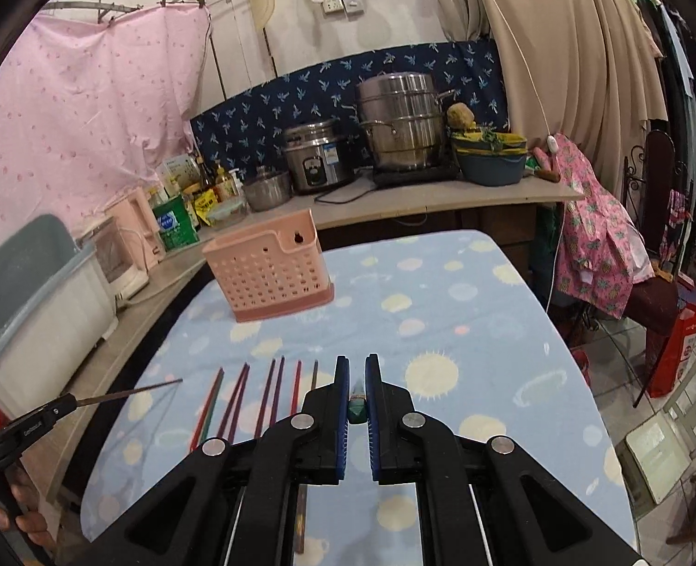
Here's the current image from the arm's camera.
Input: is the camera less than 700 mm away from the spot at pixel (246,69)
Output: no
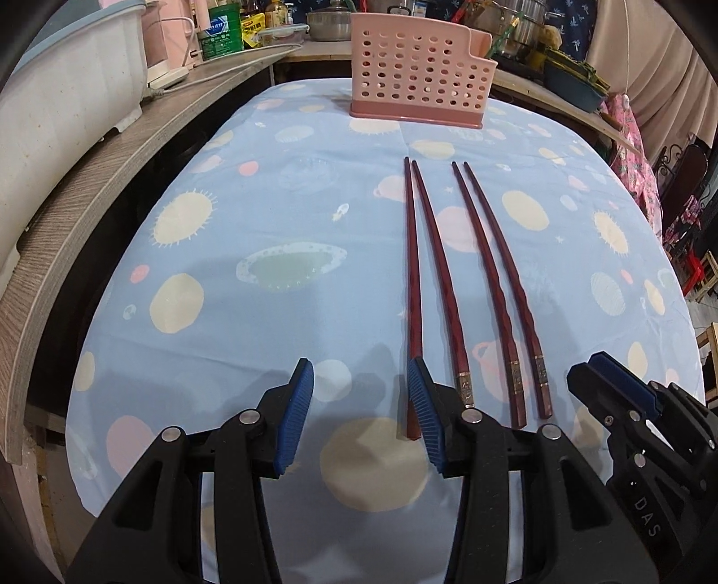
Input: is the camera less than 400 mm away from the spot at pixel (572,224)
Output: yes
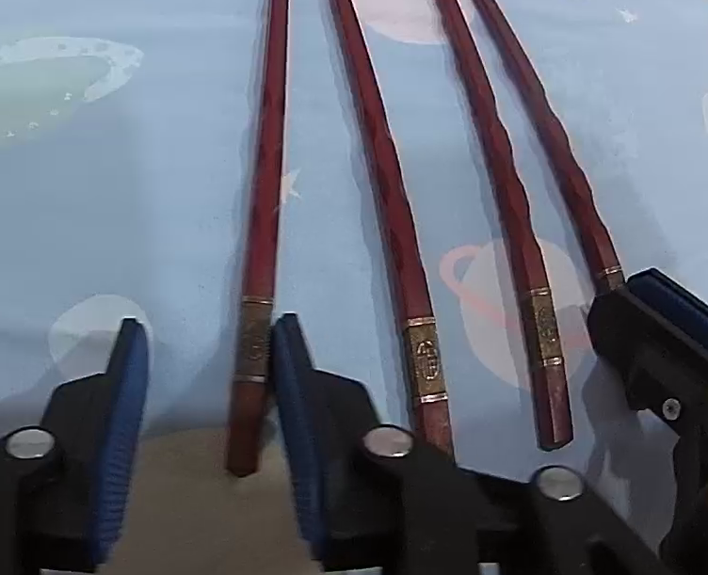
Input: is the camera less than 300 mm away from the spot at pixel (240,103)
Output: yes
